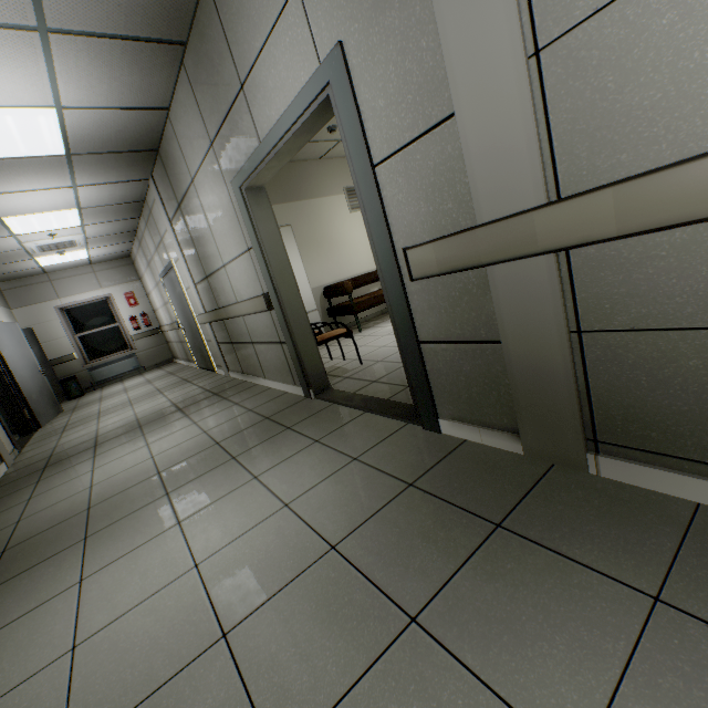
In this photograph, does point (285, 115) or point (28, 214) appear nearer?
point (285, 115)

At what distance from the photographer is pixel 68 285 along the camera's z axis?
9.58m

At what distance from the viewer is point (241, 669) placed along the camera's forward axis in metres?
1.16

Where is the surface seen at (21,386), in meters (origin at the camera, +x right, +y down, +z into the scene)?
(-5.93, 0.58, 6.31)

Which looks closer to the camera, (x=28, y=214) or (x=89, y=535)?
(x=89, y=535)

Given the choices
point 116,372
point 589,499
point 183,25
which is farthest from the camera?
point 116,372

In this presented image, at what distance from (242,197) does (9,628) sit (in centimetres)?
317

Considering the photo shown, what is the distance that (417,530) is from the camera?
152 centimetres

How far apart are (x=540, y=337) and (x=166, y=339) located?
11306 mm

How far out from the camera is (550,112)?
120 centimetres

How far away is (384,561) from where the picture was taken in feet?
4.64

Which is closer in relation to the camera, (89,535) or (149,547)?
(149,547)

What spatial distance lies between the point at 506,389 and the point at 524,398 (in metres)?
0.11

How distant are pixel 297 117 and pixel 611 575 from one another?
8.80ft

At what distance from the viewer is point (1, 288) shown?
884 centimetres

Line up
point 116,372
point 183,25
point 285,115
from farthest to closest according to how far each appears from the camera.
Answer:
point 116,372 → point 183,25 → point 285,115

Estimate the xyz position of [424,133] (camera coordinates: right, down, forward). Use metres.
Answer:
(0.32, -1.00, 1.60)

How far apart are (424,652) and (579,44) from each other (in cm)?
190

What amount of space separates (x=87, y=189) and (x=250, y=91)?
4.10 meters

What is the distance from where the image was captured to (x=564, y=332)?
1.41 m

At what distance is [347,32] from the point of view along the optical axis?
1.72 metres

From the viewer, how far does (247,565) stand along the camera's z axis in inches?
63.6

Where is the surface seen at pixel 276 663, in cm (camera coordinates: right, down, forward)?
(-25, 101, 115)
